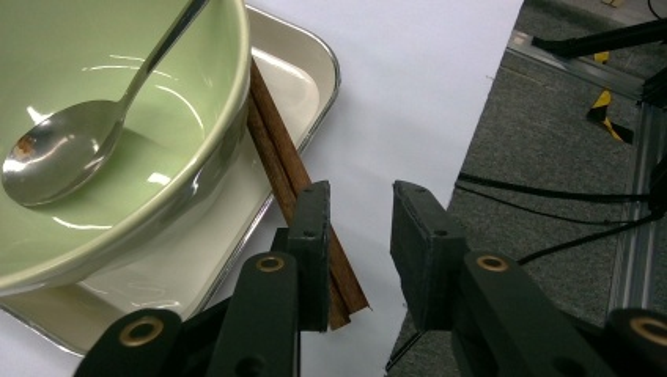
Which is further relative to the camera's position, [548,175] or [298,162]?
[548,175]

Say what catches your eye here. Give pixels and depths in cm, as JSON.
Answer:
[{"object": "dish", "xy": [290, 80], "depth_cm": 16.5}]

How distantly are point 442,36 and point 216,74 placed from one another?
0.126 metres

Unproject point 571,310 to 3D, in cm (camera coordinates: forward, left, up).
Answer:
(74.4, -52.7, -26.6)

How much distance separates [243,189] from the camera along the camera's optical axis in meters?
0.143

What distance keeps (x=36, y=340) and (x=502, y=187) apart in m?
0.896

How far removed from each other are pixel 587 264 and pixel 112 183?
3.137ft

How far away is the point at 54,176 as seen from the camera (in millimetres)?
119

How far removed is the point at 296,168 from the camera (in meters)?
0.115

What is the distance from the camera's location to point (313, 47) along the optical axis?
15.5 cm

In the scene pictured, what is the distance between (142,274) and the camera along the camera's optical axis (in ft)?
0.416

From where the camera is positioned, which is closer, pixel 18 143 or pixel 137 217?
pixel 137 217

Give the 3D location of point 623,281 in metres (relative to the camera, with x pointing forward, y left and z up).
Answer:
(0.771, -0.665, -0.212)

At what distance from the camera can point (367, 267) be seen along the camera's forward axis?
0.444 ft

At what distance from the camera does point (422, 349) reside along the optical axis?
2.326ft

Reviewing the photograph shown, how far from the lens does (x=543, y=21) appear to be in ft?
3.446

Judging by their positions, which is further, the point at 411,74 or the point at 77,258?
the point at 411,74

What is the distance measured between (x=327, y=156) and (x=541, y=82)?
1.052 metres
